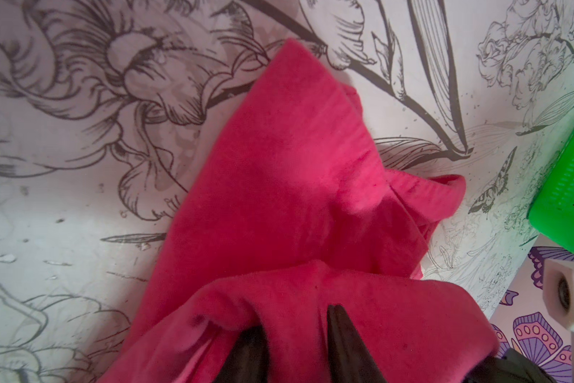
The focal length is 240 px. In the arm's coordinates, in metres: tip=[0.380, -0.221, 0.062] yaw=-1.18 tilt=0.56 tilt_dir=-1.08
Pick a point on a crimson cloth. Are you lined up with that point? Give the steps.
Crimson cloth: at (301, 229)
Going straight down, the gripper lands at: (255, 246)
Error right in the picture ≈ 0.024 m
Error up in the picture ≈ 0.005 m
Picture right, in the arm's axes = (cos(yaw), sin(yaw)) = (cos(-1.18), sin(-1.18)) = (0.381, -0.925)
Picture up, in the arm's axes = (-sin(yaw), cos(yaw)) = (0.925, 0.381)
Move = error right × picture right + error up × picture up = 0.024 × (0.381, -0.925) + 0.005 × (0.925, 0.381) = (0.014, -0.020) m
Target = tip + move = (0.380, -0.221) + (0.014, -0.020) = (0.394, -0.241) m
Length of the move = √(0.014² + (-0.020)²) = 0.024 m
Lined up (within 0.02 m)? 0.024 ≥ 0.02, so no
